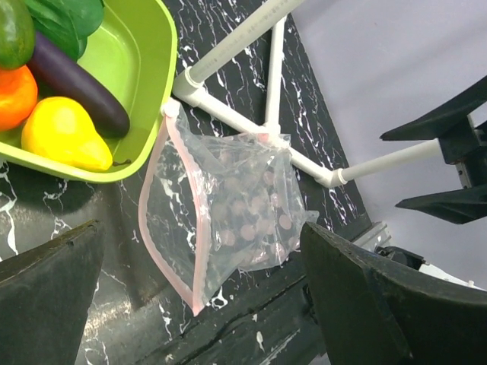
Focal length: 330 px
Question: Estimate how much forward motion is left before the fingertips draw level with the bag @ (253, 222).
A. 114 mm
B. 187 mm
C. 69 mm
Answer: B

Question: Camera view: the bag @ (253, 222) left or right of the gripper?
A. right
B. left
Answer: A

